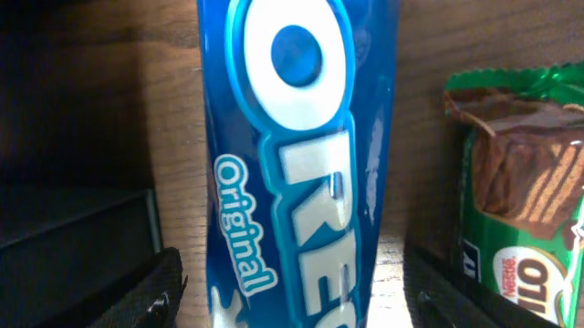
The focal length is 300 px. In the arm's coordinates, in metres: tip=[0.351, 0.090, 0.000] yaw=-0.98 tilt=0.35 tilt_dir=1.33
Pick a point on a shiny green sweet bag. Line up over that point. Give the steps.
Shiny green sweet bag: at (517, 251)
Where the gripper would land: (296, 254)
Gap right in the image ≈ 0.057 m
Gap up in the image ≈ 0.020 m
Image right, in the arm's axes = (cos(yaw), sin(yaw)) = (cos(-0.98), sin(-0.98)) = (0.557, -0.830)
Image up, in the arm's axes = (-sin(yaw), cos(yaw)) = (0.830, 0.557)
Move = gap right × image right + gap up × image up = 0.057 × (0.557, -0.830) + 0.020 × (0.830, 0.557) = (0.048, -0.036) m
Goal = tip + move = (0.351, 0.090) + (0.048, -0.036) = (0.399, 0.054) m
Length of the move = √(0.048² + (-0.036)²) = 0.060 m
Lined up already (within 0.02 m)? 0.060 ≥ 0.02, so no
